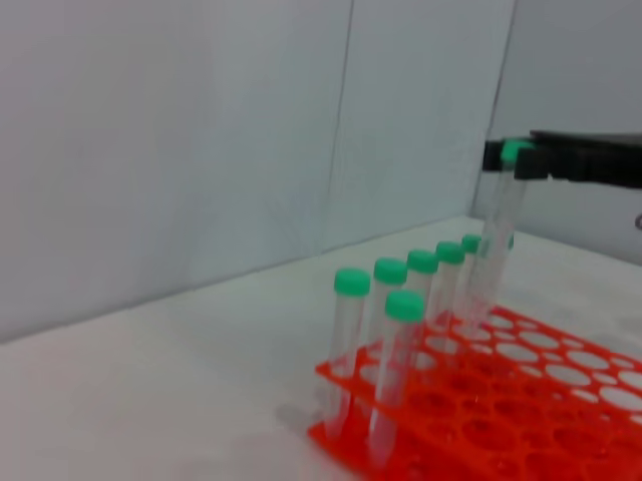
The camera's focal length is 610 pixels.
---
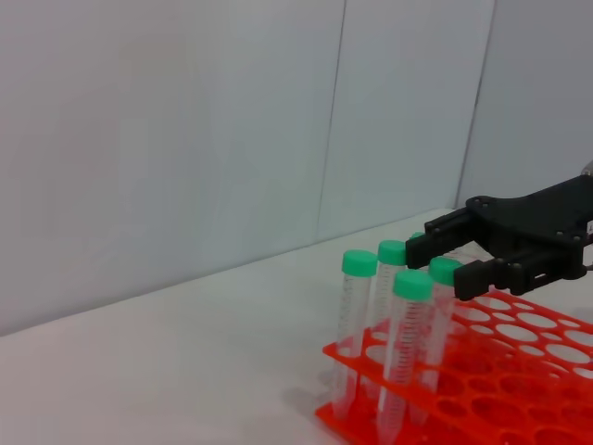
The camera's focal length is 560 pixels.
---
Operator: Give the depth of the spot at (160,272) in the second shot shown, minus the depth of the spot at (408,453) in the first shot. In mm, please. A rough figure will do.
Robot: 178 millimetres
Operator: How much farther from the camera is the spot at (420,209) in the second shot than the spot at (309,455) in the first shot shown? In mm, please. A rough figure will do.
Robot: 522 millimetres
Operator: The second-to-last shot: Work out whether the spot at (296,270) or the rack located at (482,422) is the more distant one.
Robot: the spot at (296,270)
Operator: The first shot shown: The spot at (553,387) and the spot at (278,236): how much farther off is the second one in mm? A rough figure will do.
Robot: 281 millimetres
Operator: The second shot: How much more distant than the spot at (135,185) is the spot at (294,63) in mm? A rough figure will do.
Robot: 104 millimetres
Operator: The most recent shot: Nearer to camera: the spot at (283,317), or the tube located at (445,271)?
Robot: the tube located at (445,271)
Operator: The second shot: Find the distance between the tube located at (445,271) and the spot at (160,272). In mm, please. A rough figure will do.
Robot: 306 millimetres
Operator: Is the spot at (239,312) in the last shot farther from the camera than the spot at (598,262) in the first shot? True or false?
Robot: false
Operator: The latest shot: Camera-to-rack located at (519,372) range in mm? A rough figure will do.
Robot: 358 millimetres
